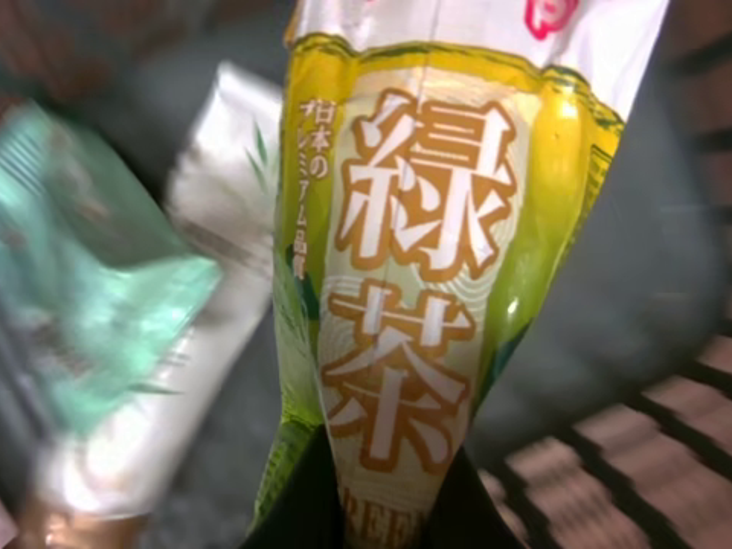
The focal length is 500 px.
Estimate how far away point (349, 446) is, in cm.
6.1
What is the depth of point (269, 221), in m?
0.226
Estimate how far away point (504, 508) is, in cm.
20.7
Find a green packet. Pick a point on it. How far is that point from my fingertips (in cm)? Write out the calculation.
Where the fingertips would meet: pixel (364, 451), depth ≈ 9.5 cm
Green packet: pixel (101, 281), depth ≈ 20.3 cm
Ahead = object depth - fingertip depth = 20.3 - 9.5 = 10.8 cm
Right of the fingertips ≈ -11.0 cm
Down from the fingertips ≈ -3.2 cm
Total distance = sqrt(ahead^2 + right^2 + down^2) = sqrt(10.8^2 + (-11.0)^2 + (-3.2)^2) = 15.7 cm
